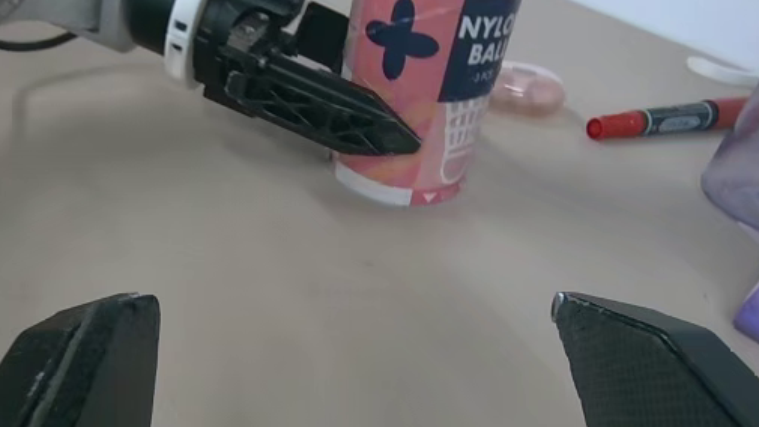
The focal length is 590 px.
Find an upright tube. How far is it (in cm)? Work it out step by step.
Location: (448, 44)
Edge pixels: (349, 30), (503, 55)
Span in the image = sqrt((503 - 349)^2 + (55 - 30)^2) = 156 px
True span: about 6.4 cm
Depth = focal length * true span / span in the image = 590 * 6.4 / 156 = 24.2 cm
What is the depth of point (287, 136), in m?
0.312
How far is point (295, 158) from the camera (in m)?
0.294
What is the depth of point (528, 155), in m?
0.329
